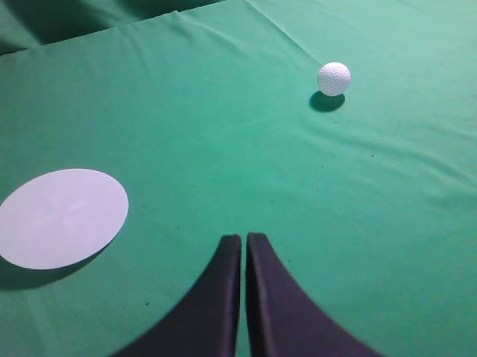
**Question:** To centre the white round plate at pixel [67, 213] in the frame, would a left or right pan of the camera help?
**Answer:** left

**Question:** With the gripper at the image centre, which of its sides is less likely to bump the ball, right or left?
**Answer:** left

